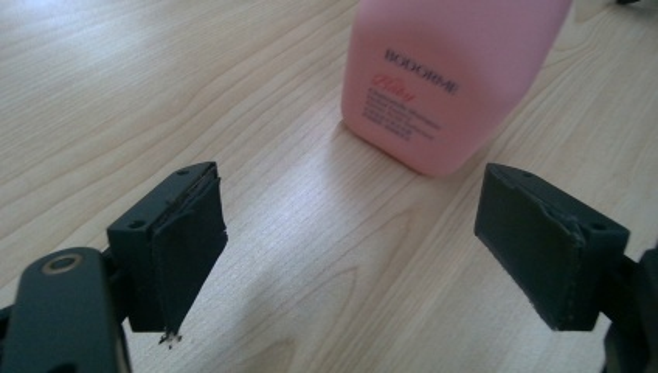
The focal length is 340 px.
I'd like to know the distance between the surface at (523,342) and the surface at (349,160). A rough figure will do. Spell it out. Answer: four inches
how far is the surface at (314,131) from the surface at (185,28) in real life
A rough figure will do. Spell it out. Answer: four inches
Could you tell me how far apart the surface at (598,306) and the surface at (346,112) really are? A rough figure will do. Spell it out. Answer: five inches
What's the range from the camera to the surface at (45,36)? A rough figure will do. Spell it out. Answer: eight inches
